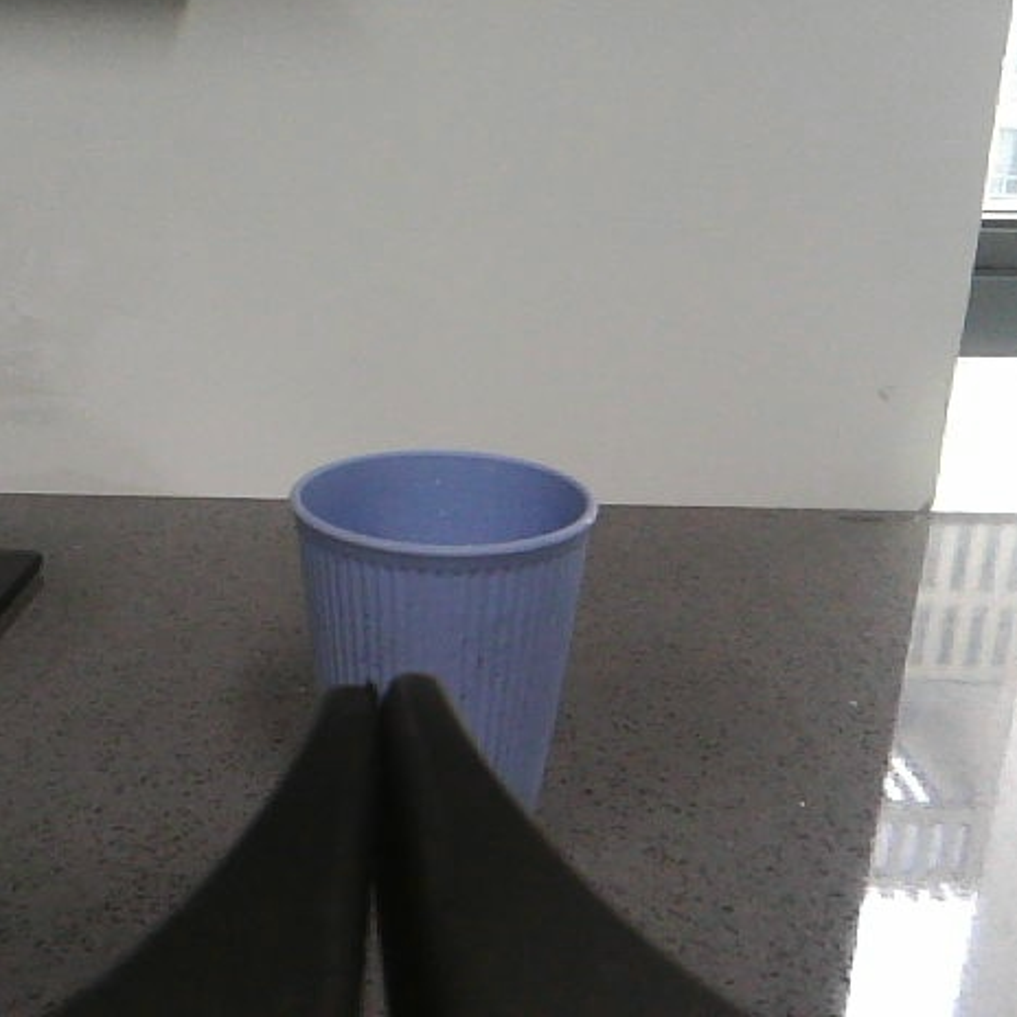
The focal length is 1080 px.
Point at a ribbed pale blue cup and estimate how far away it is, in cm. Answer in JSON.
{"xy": [439, 555], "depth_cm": 25.2}
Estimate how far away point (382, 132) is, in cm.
54.4
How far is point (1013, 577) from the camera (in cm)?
51.5
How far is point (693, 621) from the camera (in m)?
0.467
